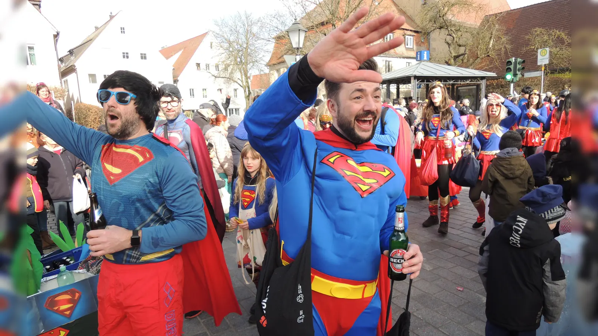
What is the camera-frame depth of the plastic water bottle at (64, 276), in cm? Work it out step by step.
Edges: (62, 265), (67, 284)
Actual size across the view ~ 15.2 cm
Size in the image = sqrt((67 - 62)**2 + (284 - 265)**2) = 20 px
Focal length ~ 360 px
Distance = focal length * actual size / size in the image = 360 * 15.2 / 20 = 273.6 cm
